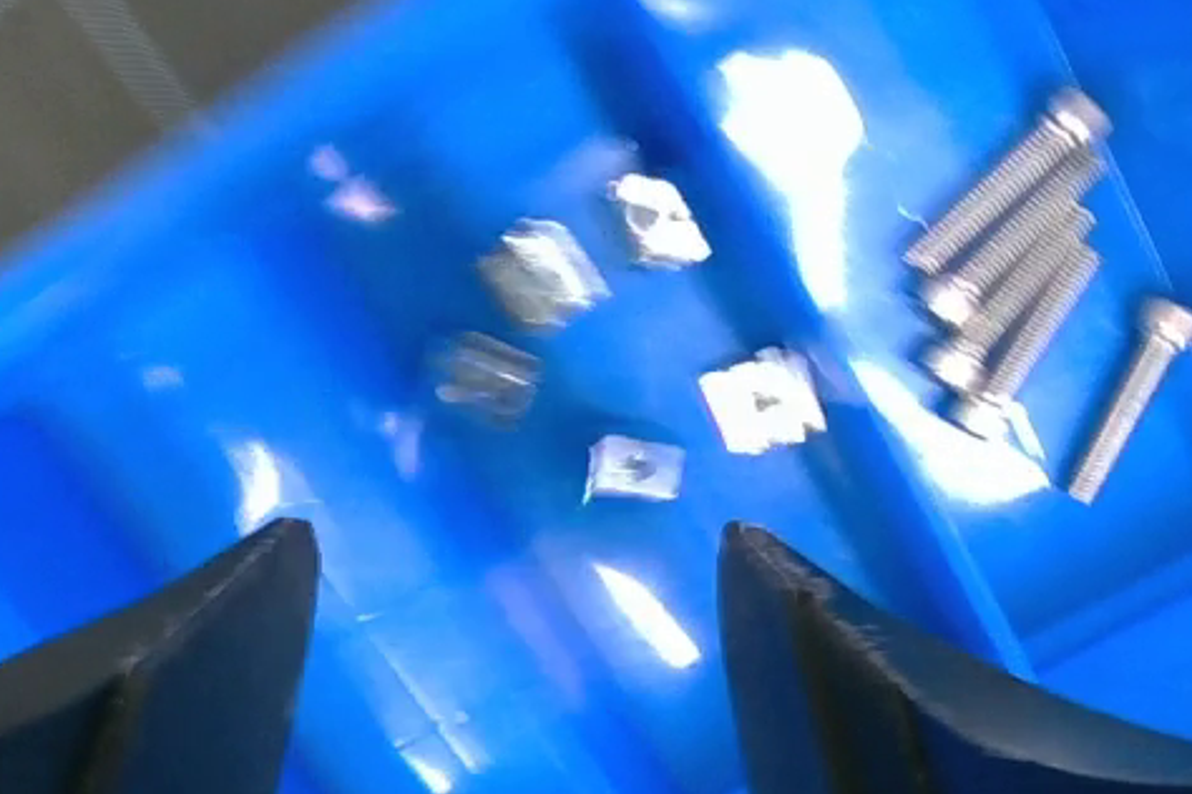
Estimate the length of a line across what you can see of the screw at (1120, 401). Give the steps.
Real size ≈ 4.2 cm
Opposite edges: (1074, 470), (1183, 307)
Apparent size = √((1183 - 1074)² + (470 - 307)²) = 196 px
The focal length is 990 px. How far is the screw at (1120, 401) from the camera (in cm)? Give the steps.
Distance from the camera = focal length × real size / apparent size = 990 × 4.2 / 196 = 21.2 cm
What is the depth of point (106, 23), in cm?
22.1
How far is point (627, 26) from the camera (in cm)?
21.3
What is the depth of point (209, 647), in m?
0.101
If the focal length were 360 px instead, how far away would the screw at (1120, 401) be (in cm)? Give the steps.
Distance from the camera = focal length × real size / apparent size = 360 × 4.2 / 196 = 7.7 cm
